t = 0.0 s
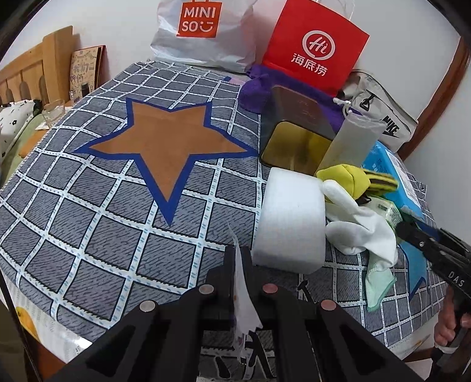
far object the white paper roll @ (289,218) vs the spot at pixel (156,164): spot at pixel (156,164)
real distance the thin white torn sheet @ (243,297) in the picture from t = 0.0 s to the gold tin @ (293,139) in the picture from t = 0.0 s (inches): 6.2
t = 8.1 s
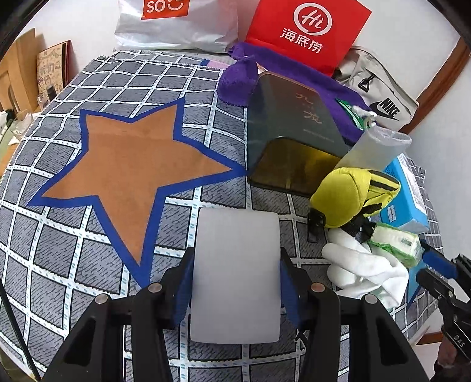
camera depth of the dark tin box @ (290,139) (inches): 4.7
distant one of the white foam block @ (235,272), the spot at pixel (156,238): spot at pixel (156,238)
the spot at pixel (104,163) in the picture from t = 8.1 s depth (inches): 5.2
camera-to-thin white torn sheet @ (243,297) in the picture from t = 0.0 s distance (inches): 2.7
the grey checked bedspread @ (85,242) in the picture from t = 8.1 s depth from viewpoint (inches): 3.9
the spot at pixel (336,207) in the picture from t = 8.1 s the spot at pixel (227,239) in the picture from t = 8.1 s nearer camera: spot at pixel (227,239) in the picture from t = 8.1 s
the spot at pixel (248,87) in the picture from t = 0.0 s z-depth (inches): 10.2
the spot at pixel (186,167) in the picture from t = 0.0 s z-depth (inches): 6.8
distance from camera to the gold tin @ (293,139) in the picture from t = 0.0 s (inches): 7.0
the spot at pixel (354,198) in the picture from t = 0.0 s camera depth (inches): 5.5
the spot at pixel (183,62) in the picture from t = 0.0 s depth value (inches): 13.7
